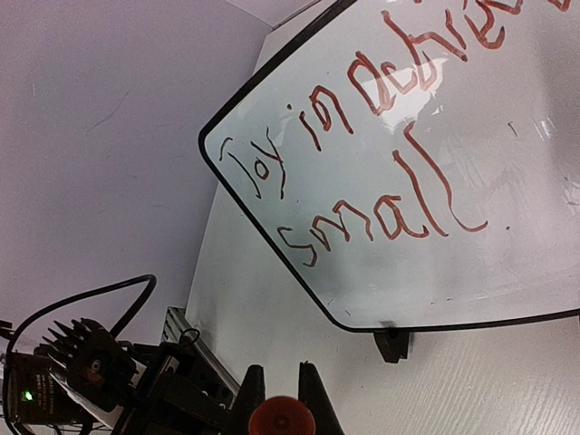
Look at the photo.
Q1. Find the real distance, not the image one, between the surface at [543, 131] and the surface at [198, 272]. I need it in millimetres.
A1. approx 643 millimetres

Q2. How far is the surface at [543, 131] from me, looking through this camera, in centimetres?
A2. 9.5 centimetres from the camera.

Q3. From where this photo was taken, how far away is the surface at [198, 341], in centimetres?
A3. The depth is 56.3 centimetres.

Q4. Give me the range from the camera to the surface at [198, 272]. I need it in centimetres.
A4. It's 64.9 centimetres away.

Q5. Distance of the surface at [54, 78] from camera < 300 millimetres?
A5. No

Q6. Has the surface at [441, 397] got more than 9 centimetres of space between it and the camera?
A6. Yes

